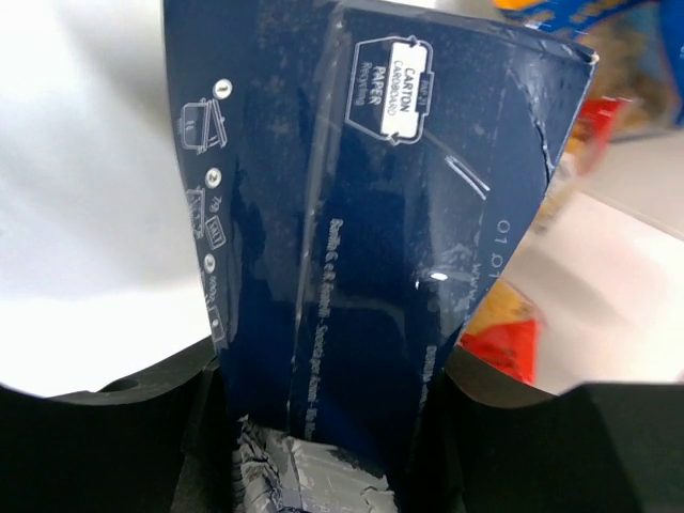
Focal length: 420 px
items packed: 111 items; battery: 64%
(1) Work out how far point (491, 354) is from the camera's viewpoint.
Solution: The z-distance from the camera to point (491, 354) is 32.8 centimeters.
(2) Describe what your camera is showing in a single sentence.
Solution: A dark blue carton with white printing, including recycling text, is held between two black gripper fingers, with blurry colourful packages on a pale surface behind it.
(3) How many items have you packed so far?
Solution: I have packed 111 items so far.
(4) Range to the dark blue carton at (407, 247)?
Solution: Along the camera's viewing axis, the dark blue carton at (407, 247) is 7.3 centimeters out.
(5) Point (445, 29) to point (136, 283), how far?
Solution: Measured in 3D, the distance from point (445, 29) to point (136, 283) is 23.9 centimeters.
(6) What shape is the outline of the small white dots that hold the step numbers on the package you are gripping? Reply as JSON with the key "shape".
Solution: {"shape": "circle"}
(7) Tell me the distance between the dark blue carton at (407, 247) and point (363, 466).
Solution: The actual distance between the dark blue carton at (407, 247) and point (363, 466) is close to 4.7 centimeters.
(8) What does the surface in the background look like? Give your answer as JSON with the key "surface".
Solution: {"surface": "plain, white or pale"}
